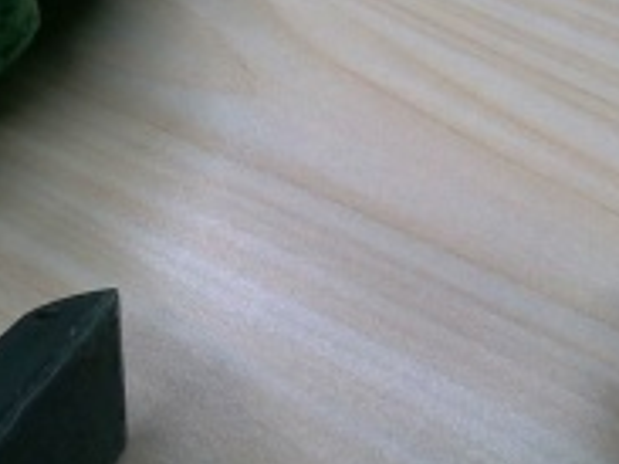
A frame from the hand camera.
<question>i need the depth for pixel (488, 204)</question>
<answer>125 millimeters</answer>
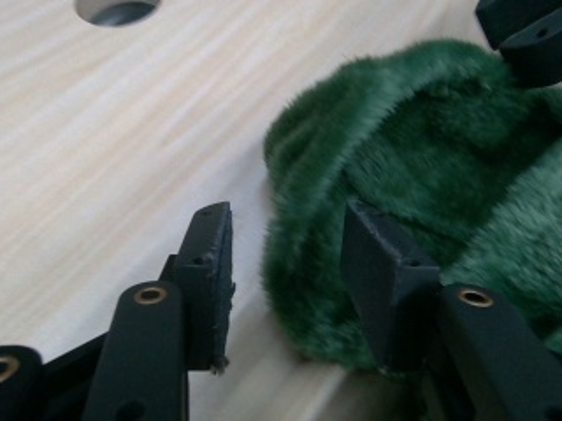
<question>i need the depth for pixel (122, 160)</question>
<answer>164 millimeters</answer>
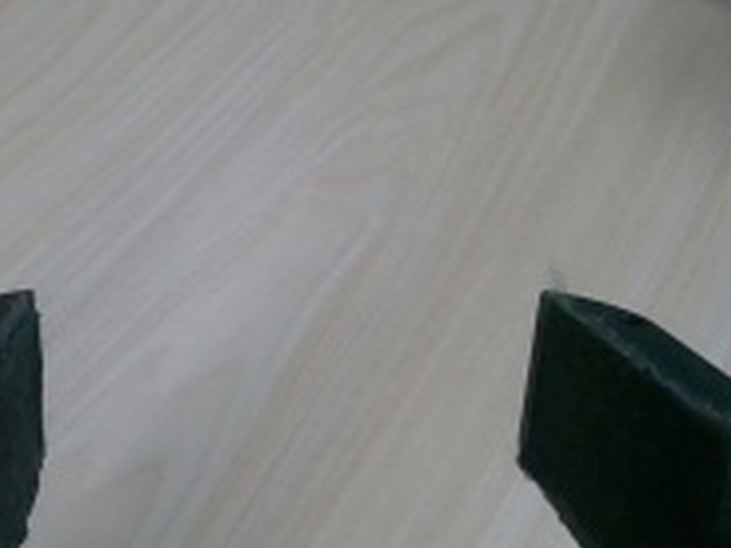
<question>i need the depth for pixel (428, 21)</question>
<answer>368 millimeters</answer>
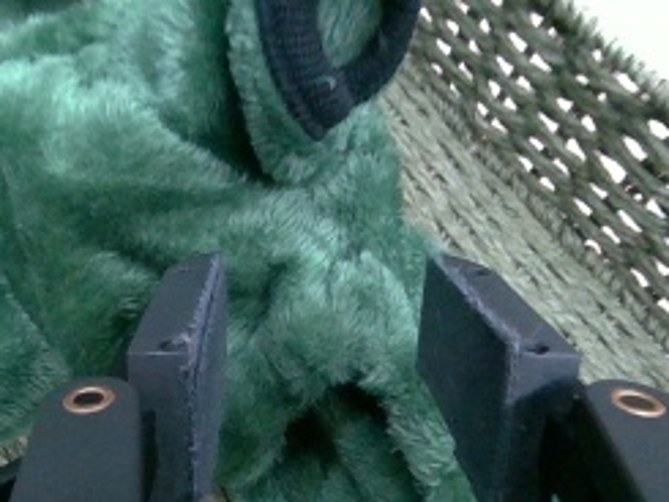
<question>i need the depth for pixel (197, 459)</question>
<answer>74 millimeters</answer>
